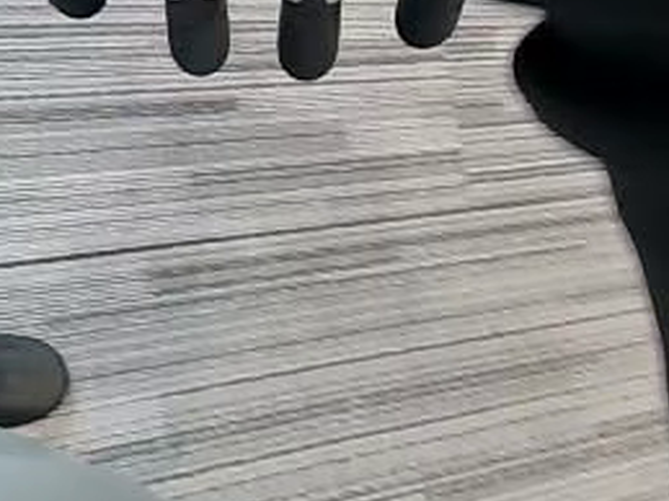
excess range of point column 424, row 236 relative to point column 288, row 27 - 0.421 metres.
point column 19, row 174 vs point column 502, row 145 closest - Point column 19, row 174.
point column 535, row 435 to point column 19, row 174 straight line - 0.433 metres.
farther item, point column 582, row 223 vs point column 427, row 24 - Point column 582, row 223.
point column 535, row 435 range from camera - 0.663 metres.
